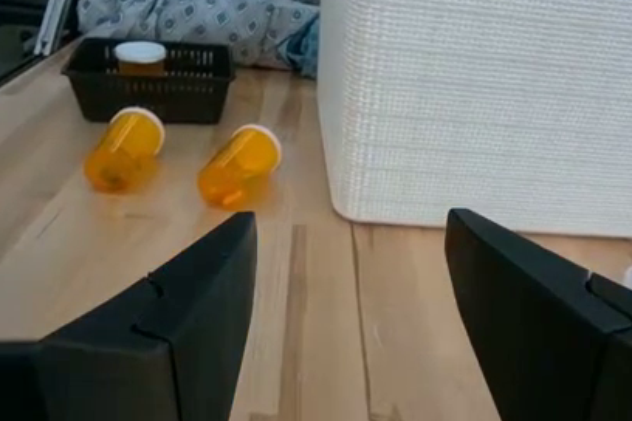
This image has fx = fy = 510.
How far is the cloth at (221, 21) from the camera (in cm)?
60.7
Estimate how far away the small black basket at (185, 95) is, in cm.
45.2
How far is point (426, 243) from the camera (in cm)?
38.0
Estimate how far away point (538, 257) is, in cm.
8.1
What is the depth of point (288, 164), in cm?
45.7
